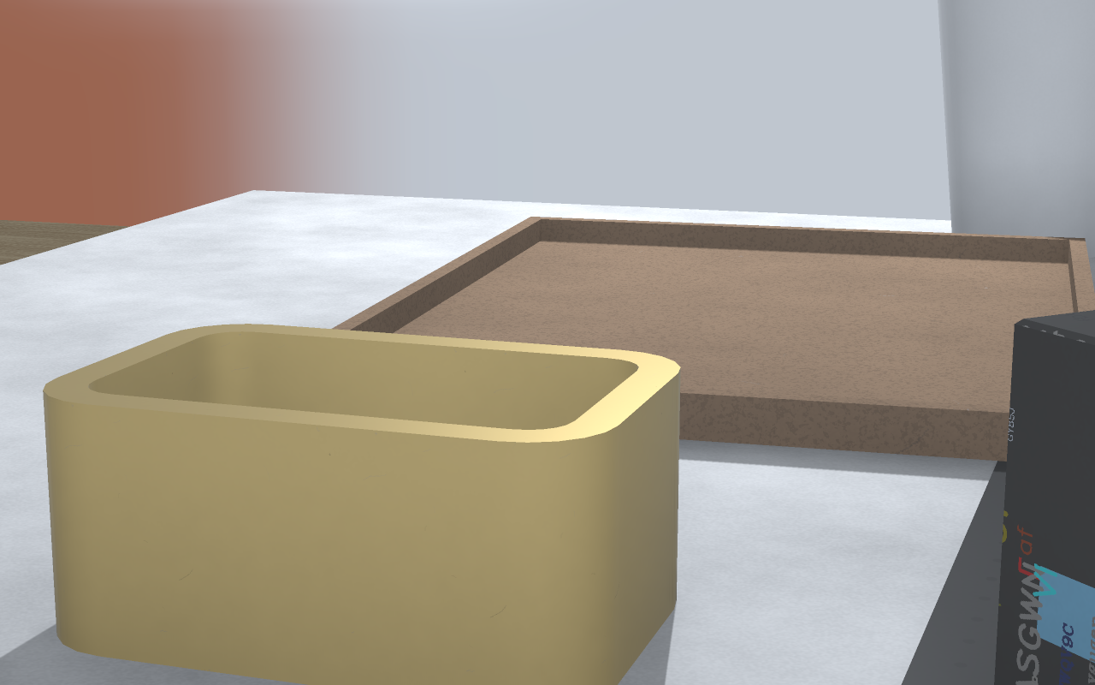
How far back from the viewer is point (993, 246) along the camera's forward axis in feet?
2.119

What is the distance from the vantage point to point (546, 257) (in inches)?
25.60

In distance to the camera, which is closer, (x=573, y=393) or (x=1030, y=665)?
(x=1030, y=665)

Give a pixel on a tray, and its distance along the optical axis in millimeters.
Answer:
(365,506), 283 millimeters

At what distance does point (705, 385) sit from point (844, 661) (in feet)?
0.554

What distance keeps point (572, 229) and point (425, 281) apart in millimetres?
131

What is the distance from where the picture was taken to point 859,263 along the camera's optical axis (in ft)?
2.098

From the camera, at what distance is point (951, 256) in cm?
65.0

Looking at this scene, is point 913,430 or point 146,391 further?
point 913,430

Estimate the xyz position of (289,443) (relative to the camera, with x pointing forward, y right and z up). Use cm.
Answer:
(28.4, -3.9, -1.5)

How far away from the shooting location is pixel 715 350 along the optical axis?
0.505m

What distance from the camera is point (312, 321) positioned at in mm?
566

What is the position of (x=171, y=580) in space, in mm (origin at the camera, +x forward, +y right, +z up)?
(296, -59, -38)

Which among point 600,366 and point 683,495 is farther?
point 683,495

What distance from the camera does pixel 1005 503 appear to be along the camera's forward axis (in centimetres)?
25.8

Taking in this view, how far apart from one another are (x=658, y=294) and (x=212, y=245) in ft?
0.660

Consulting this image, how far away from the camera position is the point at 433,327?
1.752 ft

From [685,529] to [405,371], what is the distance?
0.223 feet
